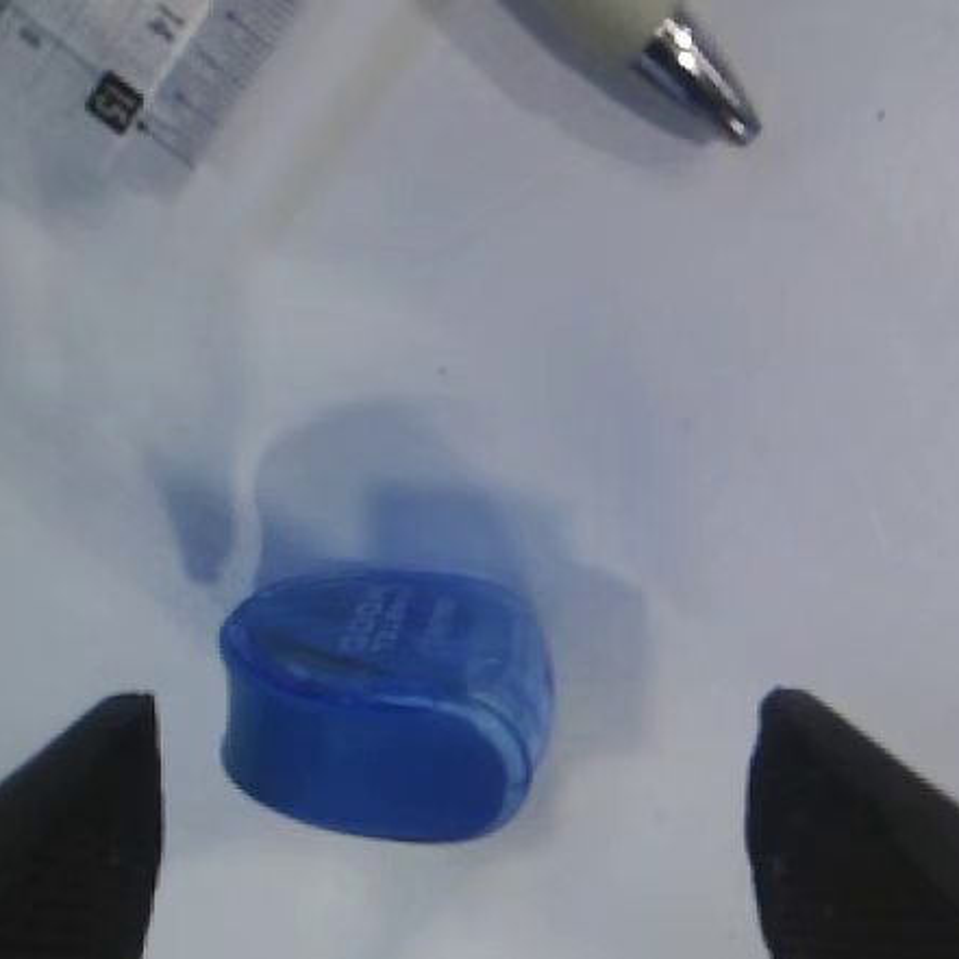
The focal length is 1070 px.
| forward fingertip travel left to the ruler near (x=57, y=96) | 33mm. |
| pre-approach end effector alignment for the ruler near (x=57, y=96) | 47mm to the left / 70mm up. |
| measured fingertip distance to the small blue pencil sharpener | 15mm. |
